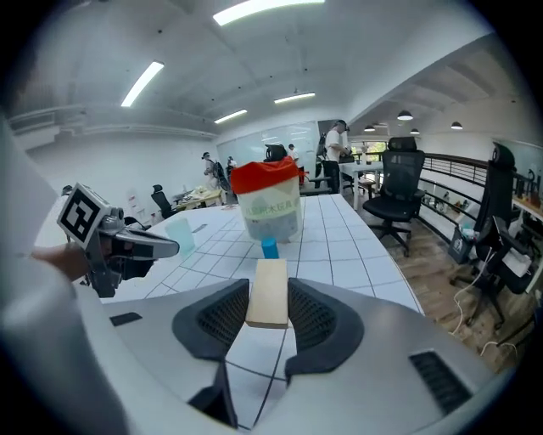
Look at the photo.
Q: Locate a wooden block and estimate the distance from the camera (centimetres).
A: (269, 293), 10 centimeters
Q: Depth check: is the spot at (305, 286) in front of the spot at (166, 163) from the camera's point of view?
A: yes
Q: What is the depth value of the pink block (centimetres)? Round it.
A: I can't see the pink block here.
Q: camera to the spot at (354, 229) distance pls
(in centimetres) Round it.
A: Roughly 33 centimeters from the viewpoint.
